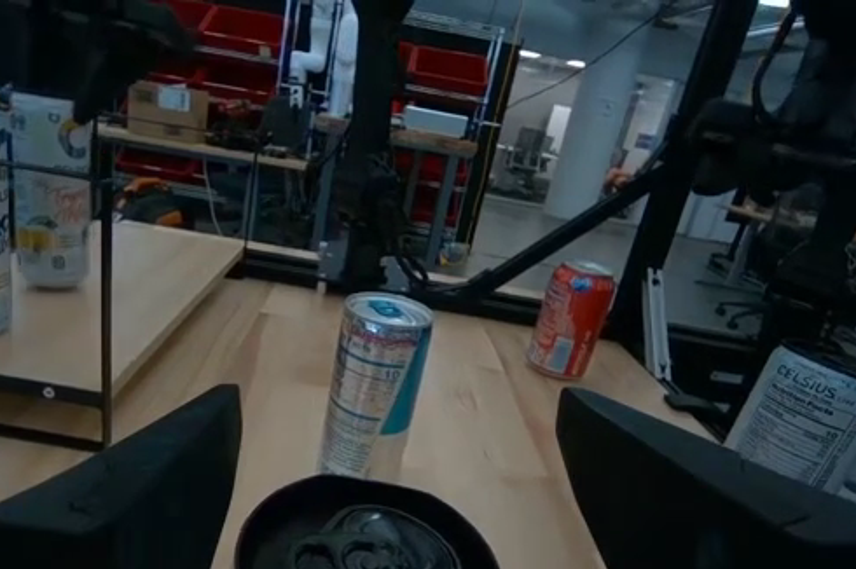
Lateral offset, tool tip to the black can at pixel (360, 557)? 1.0 cm left
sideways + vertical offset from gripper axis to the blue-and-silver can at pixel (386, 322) 0.3 cm right, then 5.1 cm down
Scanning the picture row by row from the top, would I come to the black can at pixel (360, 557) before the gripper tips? no
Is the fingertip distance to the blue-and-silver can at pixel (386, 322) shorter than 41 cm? yes
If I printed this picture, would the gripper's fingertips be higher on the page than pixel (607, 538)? yes
